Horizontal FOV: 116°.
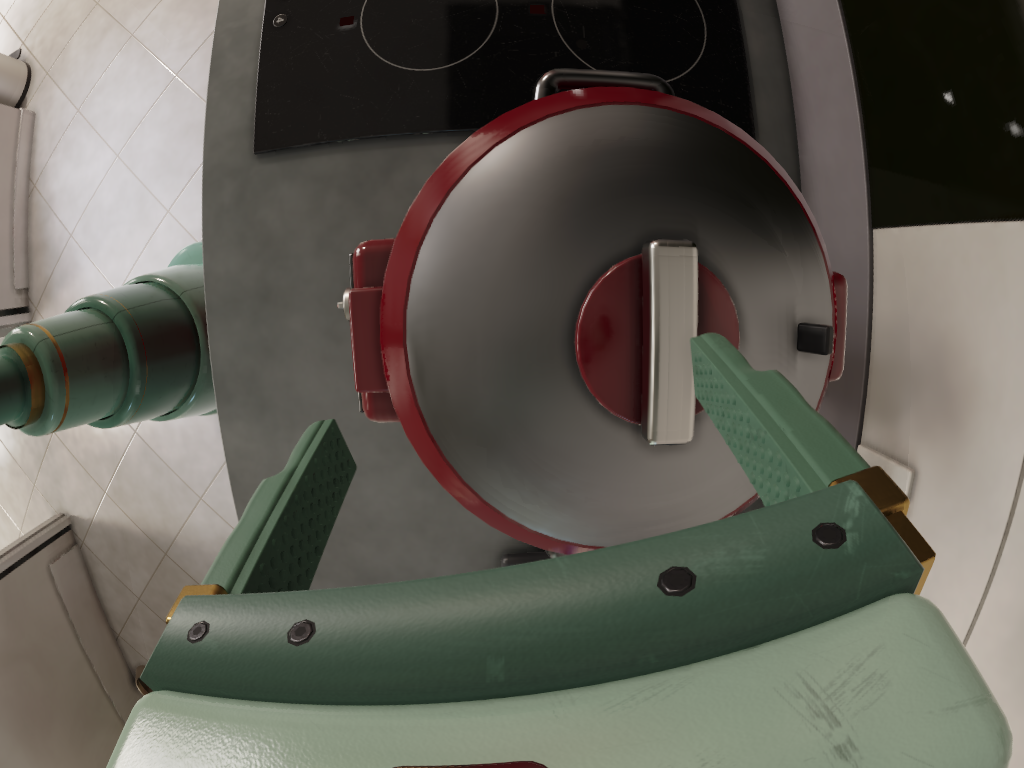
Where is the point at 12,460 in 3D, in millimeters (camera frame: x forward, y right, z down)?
(1418, -2161, 331)

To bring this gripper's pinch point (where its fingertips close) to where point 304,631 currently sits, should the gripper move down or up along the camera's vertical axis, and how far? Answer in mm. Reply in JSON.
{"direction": "down", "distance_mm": 27}

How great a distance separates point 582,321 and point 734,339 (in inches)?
3.13

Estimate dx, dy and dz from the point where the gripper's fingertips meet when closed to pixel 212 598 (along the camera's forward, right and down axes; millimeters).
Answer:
(-83, -50, 29)

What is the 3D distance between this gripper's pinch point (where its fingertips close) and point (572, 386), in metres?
0.097

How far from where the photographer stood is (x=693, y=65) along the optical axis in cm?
46.5

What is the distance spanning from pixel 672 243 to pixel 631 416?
8.5cm

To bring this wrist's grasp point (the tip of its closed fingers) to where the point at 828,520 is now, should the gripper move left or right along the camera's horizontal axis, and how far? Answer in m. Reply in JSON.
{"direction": "right", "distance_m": 0.041}

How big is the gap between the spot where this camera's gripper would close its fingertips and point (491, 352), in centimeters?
9.4

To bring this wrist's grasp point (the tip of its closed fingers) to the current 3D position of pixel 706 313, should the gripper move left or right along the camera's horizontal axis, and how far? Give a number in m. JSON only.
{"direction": "right", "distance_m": 0.095}

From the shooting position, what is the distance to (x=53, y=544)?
4.465 ft

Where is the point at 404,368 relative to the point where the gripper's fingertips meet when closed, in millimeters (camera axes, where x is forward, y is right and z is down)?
(109, -57, -15)

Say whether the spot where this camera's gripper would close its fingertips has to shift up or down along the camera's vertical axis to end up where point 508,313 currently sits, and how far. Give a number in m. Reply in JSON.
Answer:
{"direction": "up", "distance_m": 0.040}

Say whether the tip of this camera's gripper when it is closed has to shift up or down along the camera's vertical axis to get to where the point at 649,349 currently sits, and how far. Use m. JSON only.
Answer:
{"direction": "up", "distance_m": 0.022}

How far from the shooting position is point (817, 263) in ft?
0.839

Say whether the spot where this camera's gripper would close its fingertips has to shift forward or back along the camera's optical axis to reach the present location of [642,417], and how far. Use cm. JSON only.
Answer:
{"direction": "forward", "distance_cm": 8.3}

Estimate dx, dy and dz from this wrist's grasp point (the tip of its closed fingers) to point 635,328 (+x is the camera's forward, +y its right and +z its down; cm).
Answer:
(8.1, 5.8, -3.3)

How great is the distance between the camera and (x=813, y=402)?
274 mm

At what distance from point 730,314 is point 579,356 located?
8.0 centimetres

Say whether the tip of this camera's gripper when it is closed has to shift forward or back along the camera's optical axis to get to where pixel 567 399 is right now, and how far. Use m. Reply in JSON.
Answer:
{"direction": "forward", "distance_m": 0.094}
